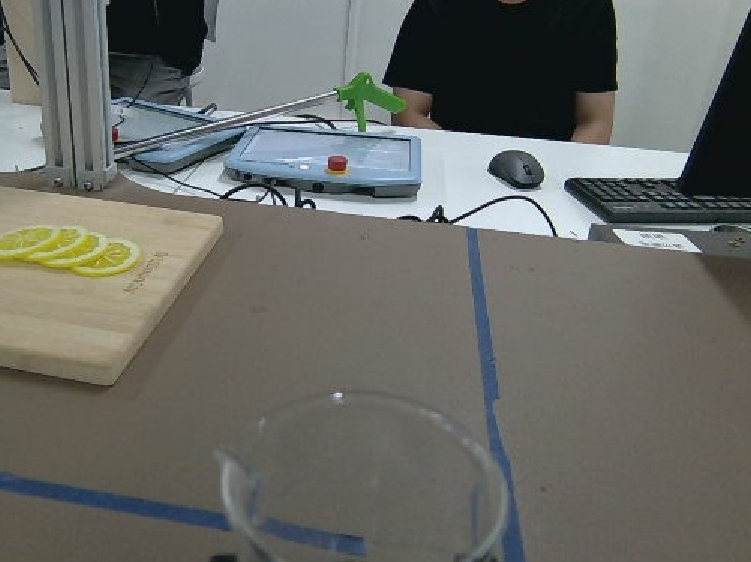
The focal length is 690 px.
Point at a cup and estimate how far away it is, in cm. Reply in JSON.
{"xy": [356, 483], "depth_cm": 37.6}
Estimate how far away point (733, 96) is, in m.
0.652
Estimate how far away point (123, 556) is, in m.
0.327
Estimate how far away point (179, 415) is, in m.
0.418
